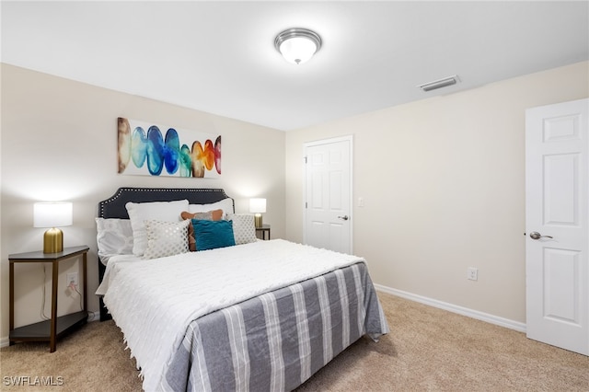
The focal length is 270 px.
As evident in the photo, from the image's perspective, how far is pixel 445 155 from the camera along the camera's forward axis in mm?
2916

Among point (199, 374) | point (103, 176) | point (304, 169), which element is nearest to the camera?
point (199, 374)

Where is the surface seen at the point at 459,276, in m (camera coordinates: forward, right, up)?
(2.83, 1.76, -0.86)

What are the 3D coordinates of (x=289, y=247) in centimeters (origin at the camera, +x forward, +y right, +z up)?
(276, -5, -54)

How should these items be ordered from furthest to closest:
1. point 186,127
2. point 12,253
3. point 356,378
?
1. point 186,127
2. point 12,253
3. point 356,378

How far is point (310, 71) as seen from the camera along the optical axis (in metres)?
2.36

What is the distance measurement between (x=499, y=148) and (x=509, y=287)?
52.4 inches

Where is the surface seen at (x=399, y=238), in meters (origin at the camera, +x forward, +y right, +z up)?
(3.29, 1.30, -0.53)

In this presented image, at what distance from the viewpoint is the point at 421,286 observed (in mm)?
3107

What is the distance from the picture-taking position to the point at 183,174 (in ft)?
10.9

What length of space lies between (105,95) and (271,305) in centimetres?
274

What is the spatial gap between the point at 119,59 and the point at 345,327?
275cm

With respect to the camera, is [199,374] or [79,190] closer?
[199,374]

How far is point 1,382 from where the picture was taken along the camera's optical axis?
5.73 ft

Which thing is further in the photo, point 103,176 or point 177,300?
point 103,176

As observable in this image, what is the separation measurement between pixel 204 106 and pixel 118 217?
1.62 metres

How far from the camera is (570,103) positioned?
2148 millimetres

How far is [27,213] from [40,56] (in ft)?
4.26

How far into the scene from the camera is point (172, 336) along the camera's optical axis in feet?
4.21

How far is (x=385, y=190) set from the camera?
3414mm

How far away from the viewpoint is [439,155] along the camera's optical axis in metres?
2.96

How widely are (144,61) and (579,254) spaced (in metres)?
3.82

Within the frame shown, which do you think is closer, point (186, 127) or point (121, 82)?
point (121, 82)
